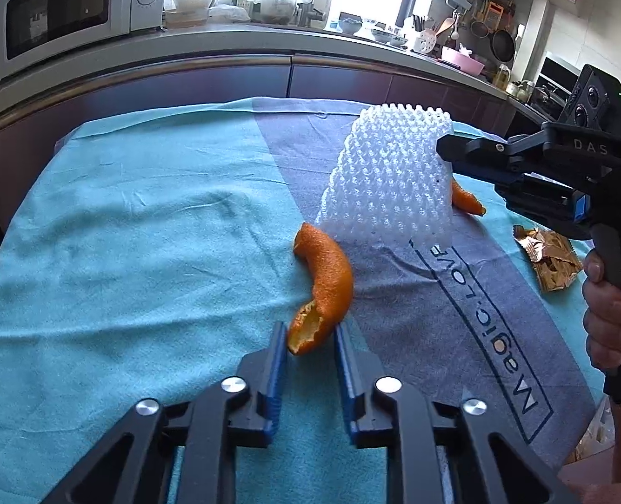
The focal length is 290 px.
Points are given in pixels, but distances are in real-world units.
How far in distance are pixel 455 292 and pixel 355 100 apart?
69.9 centimetres

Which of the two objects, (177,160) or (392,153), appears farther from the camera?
(177,160)

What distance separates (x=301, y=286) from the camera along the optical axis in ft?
0.480

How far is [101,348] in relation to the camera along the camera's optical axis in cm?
9.9

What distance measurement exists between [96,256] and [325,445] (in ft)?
0.504

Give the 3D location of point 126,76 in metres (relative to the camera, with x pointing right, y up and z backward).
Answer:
(-0.329, 0.317, -0.359)

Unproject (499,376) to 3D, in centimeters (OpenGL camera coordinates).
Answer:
(10.8, -7.1, -12.6)

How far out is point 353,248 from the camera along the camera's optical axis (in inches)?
6.81

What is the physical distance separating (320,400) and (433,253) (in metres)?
0.127

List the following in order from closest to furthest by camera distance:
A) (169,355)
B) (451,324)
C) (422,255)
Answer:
(169,355)
(451,324)
(422,255)

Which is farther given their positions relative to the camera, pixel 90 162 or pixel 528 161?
pixel 90 162

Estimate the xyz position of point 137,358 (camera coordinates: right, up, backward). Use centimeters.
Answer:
(-7.5, -4.6, -10.1)

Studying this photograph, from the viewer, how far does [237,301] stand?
13.3 centimetres

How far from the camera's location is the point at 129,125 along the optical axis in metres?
0.239

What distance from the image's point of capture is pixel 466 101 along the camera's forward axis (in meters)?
1.029

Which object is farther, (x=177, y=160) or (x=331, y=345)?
(x=177, y=160)

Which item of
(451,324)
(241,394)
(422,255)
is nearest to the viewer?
(241,394)

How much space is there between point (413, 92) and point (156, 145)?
2.890 feet

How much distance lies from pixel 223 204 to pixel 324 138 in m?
0.148

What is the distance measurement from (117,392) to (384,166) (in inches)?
7.16

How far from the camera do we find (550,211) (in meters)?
0.152

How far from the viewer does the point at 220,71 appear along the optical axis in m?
0.463

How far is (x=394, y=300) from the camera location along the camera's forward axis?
0.151 m
